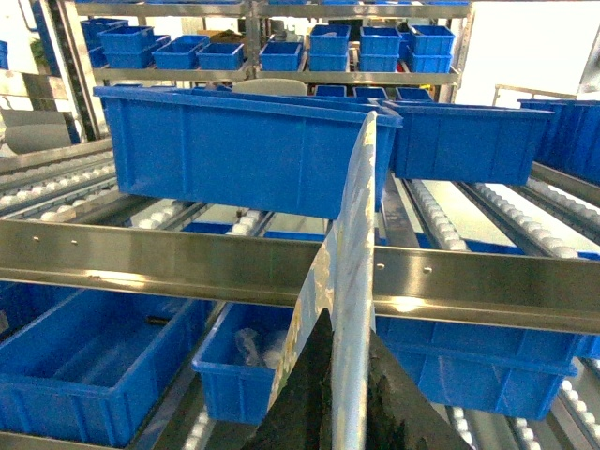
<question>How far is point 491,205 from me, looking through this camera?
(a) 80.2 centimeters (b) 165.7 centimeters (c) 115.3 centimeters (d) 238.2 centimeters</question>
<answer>(a) 80.2 centimeters</answer>
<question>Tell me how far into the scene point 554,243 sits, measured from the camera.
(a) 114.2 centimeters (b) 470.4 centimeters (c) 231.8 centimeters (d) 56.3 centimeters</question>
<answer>(d) 56.3 centimeters</answer>
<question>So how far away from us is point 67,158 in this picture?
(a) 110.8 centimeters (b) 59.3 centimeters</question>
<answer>(a) 110.8 centimeters</answer>
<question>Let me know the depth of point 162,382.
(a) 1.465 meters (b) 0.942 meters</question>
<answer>(b) 0.942 meters</answer>
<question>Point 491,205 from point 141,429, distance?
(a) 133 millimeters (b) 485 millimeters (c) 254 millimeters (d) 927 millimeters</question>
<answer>(d) 927 millimeters</answer>
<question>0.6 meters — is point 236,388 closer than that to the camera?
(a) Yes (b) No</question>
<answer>(b) No</answer>
